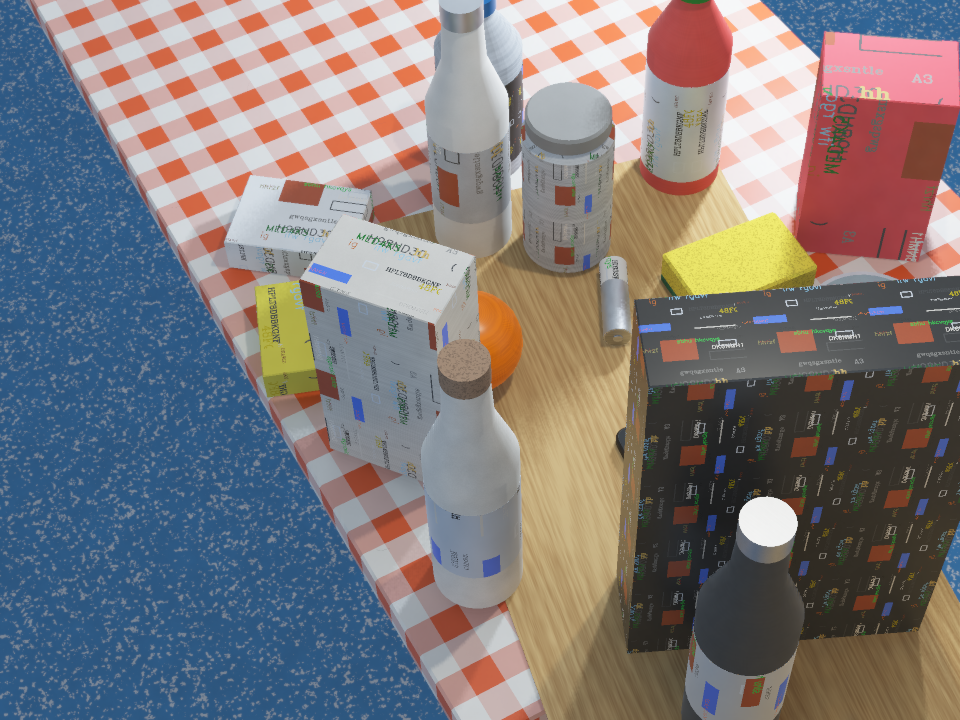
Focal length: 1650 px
Operator: From where this photo was taken, how far away is the box @ <876, 144>, in cm?
Robot: 116.4 centimetres
Operator: How far is the battery @ <615, 301> from me, looking through this camera, in cm?
Robot: 121.2 centimetres
Operator: Could you figure out which of pixel <423, 260> and pixel <109, 256> is farther away?
Robot: Pixel <109, 256>
Operator: Which is further off, the bottle @ <747, 622> or pixel <956, 694>?
Robot: Pixel <956, 694>
Operator: camera distance: pixel <454, 484> less than pixel <787, 276>? Write 1 for yes and 0 for no.
Robot: 1
Operator: For this image, determine the depth of pixel <123, 648>. Answer in cm.
Robot: 210.5 centimetres
Operator: Using depth, how far is the box @ <876, 144> from pixel <454, 484>, in cm?
Robot: 41.7 centimetres
Operator: For this image, determine the depth of pixel <806, 260>. Answer in cm.
Robot: 121.9 centimetres
